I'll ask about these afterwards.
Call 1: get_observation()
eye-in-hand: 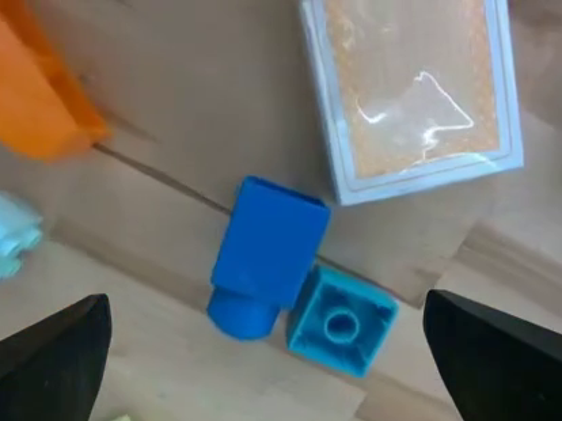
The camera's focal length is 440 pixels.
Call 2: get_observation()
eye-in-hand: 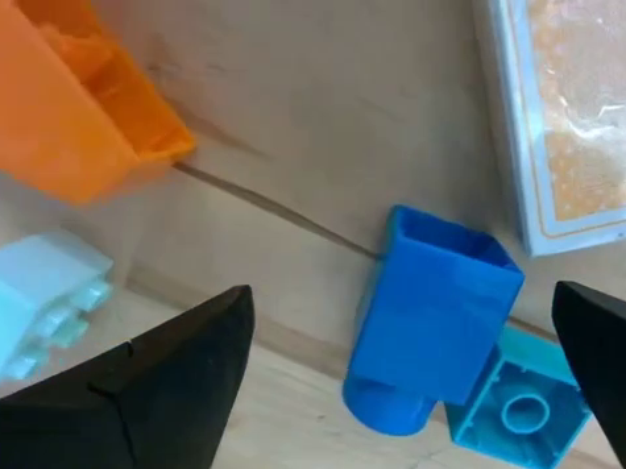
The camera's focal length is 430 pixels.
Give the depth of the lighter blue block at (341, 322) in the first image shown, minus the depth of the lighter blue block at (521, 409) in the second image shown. 50 mm
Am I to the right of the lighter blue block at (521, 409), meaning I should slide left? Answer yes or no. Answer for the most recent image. no
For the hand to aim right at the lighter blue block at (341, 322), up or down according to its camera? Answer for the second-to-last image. down
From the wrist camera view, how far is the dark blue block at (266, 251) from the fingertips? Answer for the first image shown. 46 mm
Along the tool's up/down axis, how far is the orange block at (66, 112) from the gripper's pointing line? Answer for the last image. up: 48 mm
